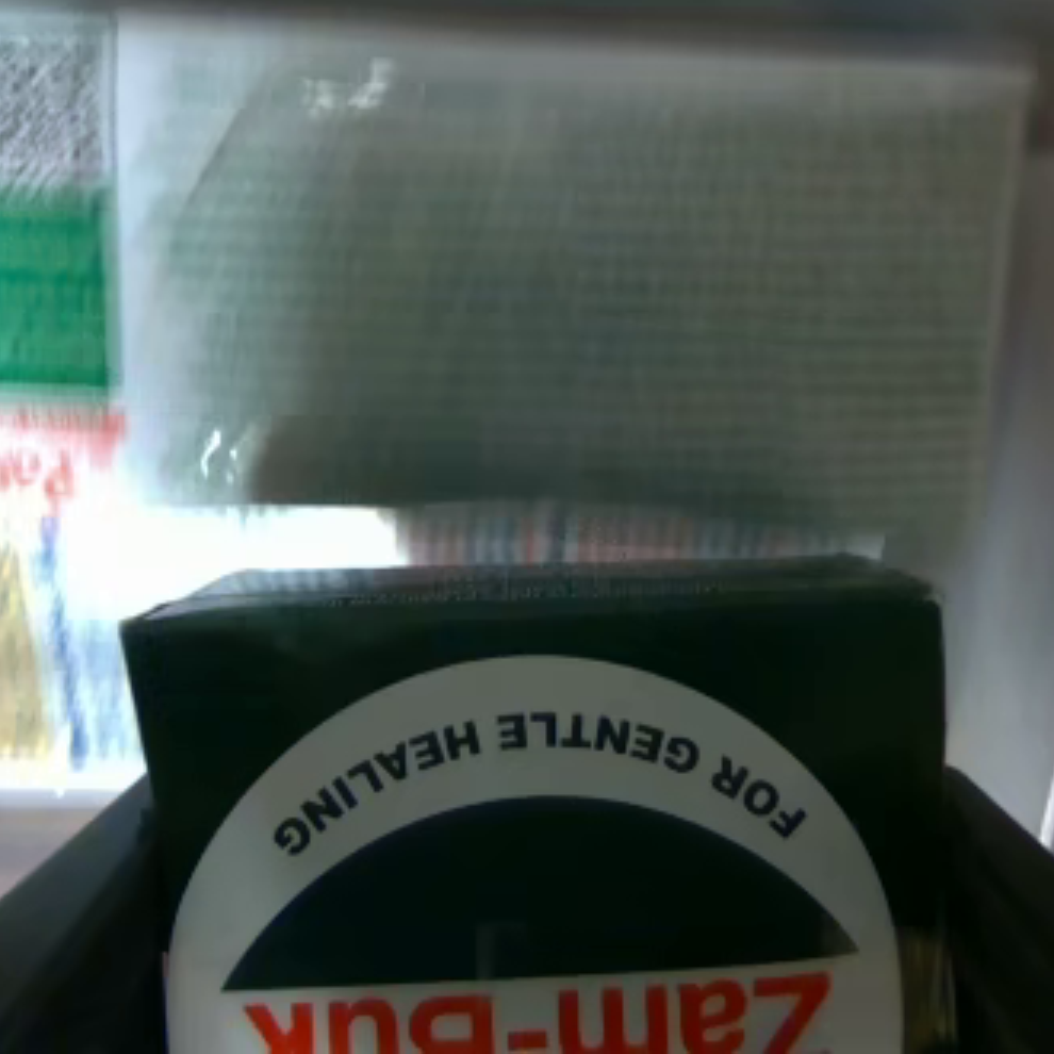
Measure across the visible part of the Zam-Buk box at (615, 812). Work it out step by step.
Real span: about 5.6 cm
Endpoints: (155, 821), (940, 806)
Apparent span = sqrt((940 - 155)^2 + (821 - 806)^2) = 785 px
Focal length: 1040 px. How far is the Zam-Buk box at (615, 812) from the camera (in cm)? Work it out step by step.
Depth = focal length * real span / apparent span = 1040 * 5.6 / 785 = 7.4 cm
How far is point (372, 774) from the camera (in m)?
0.070
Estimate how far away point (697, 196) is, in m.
0.153
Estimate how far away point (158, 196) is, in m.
0.149
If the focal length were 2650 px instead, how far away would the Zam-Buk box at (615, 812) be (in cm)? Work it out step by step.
Depth = focal length * real span / apparent span = 2650 * 5.6 / 785 = 18.9 cm
